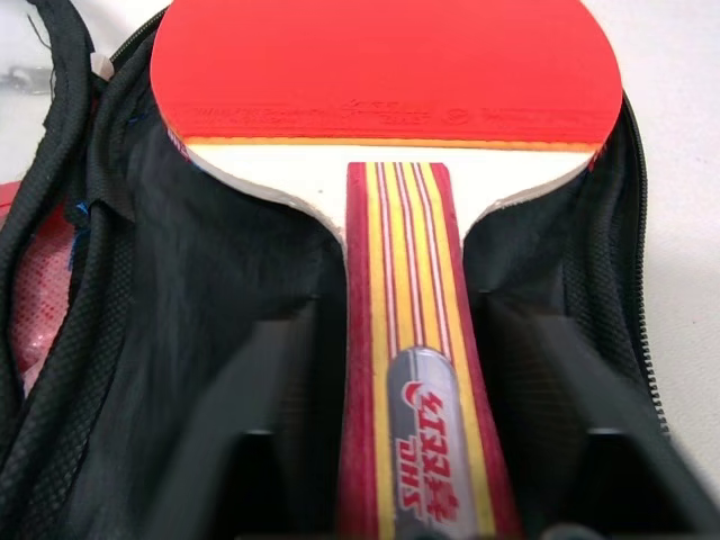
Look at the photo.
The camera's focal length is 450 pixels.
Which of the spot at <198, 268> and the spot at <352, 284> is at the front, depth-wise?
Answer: The spot at <352, 284>.
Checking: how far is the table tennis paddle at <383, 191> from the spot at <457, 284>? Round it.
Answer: Approximately 0.03 metres.
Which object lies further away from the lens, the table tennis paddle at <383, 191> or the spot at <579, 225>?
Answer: The spot at <579, 225>.
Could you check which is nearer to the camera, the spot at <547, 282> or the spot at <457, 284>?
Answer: The spot at <457, 284>.
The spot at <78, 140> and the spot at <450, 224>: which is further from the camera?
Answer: The spot at <78, 140>.
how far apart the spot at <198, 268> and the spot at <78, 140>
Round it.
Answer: Approximately 0.06 metres.
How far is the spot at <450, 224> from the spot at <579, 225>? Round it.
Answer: Approximately 0.05 metres.
